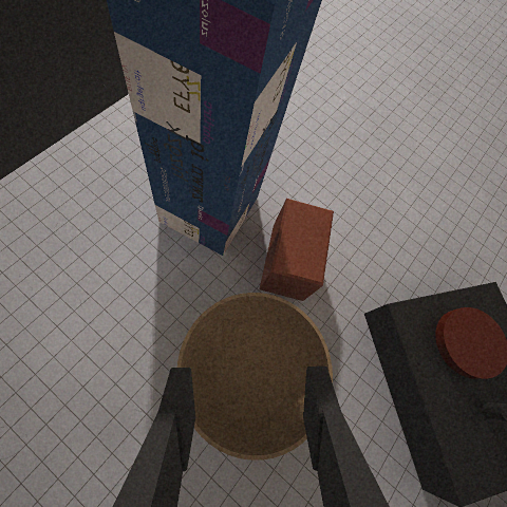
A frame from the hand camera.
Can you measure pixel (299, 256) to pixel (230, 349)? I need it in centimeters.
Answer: Roughly 7.0 centimetres.
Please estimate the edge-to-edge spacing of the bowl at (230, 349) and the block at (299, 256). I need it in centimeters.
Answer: Roughly 1.2 centimetres.
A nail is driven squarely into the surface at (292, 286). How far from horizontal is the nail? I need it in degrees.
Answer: Roughly 0°.
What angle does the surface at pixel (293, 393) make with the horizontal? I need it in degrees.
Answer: Roughly 48°.
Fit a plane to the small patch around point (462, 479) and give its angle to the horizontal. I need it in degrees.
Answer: Roughly 0°.
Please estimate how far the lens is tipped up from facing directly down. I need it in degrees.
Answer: Roughly 23°.
